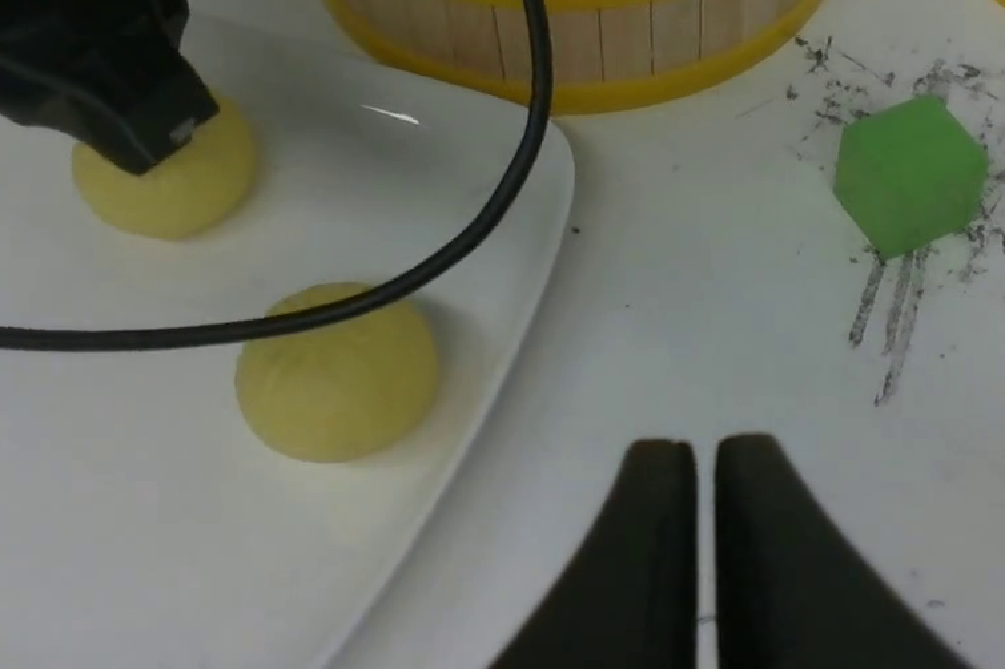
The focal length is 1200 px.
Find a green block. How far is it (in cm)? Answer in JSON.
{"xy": [912, 162], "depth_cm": 38.2}
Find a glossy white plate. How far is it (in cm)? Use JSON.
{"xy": [43, 518], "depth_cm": 34.6}
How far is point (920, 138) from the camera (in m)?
0.387
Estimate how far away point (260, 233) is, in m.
0.407
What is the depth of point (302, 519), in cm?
34.4
